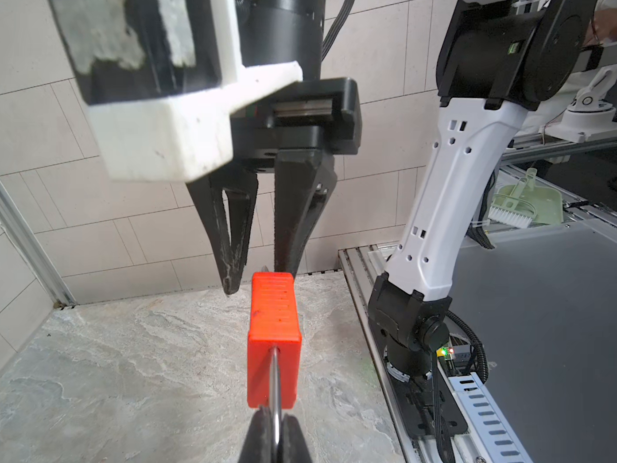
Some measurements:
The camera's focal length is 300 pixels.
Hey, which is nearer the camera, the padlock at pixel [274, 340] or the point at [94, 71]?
the point at [94, 71]

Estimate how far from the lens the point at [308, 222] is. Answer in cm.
16.9 cm

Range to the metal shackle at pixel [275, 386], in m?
0.099 m

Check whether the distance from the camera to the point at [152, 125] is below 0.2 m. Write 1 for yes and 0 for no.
1

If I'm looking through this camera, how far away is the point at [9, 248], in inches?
23.1 in

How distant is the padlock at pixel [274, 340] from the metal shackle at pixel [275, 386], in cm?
1.7 cm

